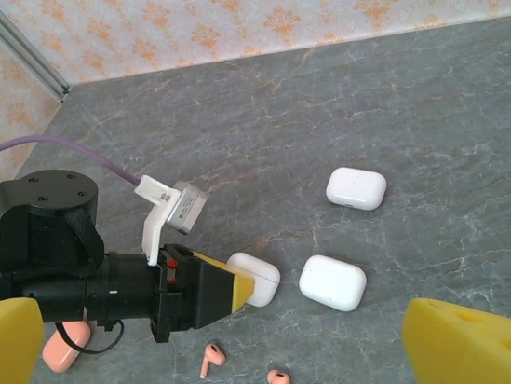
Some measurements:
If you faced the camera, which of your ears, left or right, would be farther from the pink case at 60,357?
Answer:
Left.
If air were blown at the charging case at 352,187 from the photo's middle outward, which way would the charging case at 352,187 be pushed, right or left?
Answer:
Right.
